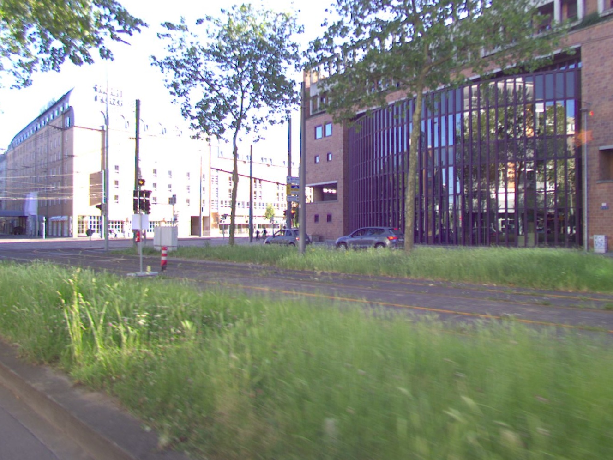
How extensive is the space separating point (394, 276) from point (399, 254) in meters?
3.70

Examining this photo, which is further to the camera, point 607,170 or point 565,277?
point 607,170

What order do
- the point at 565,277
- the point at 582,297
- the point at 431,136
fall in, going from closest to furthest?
the point at 582,297 → the point at 565,277 → the point at 431,136

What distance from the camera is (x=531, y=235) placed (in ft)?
99.8

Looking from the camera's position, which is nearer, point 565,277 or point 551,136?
point 565,277

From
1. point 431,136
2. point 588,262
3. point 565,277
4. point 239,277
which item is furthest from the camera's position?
point 431,136

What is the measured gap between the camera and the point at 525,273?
1114 cm

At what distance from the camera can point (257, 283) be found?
1196cm

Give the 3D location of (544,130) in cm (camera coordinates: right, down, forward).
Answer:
(1582, -642, 2981)

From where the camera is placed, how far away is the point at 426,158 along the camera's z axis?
35.2 metres

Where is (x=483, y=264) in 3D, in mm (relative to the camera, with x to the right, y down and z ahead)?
(4595, 860, 11791)

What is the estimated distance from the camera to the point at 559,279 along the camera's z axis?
34.7 ft

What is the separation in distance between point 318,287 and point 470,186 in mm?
24758

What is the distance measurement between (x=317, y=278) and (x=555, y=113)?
24721 mm

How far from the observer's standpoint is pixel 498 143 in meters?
31.4

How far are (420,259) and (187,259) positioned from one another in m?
11.2

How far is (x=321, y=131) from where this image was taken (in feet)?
169

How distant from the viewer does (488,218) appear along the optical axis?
104 feet

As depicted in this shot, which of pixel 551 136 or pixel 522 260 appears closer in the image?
pixel 522 260

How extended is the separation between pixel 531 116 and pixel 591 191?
6.13m

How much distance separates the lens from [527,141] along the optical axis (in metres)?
30.4

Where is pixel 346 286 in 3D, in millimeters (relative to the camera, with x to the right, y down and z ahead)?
(981, 1322, 11227)

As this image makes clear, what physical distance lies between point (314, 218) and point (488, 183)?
24268 millimetres
